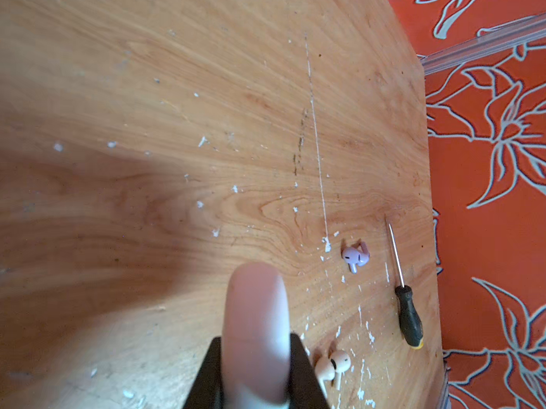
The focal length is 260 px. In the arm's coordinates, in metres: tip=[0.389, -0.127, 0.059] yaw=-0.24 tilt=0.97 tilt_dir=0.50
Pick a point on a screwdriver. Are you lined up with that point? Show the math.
Screwdriver: at (410, 322)
Spot straight below the gripper: (180, 323)
Gap right in the image: about 0.363 m
Gap up in the image: about -0.078 m
Image right, in the arm's axes = (cos(yaw), sin(yaw)) = (cos(-0.24), sin(-0.24)) = (0.971, -0.238)
Image up, in the arm's axes = (-sin(yaw), cos(yaw)) = (0.238, 0.971)
Move = gap right * image right + gap up * image up = 0.363 * (0.971, -0.238) + (-0.078) * (0.238, 0.971) = (0.334, -0.162) m
Goal = tip + move = (0.389, -0.127) + (0.334, -0.162) = (0.723, -0.289) m
Length of the move = sqrt(0.334^2 + (-0.162)^2) = 0.371 m
Lined up (within 0.02 m)? 0.371 >= 0.02, so no
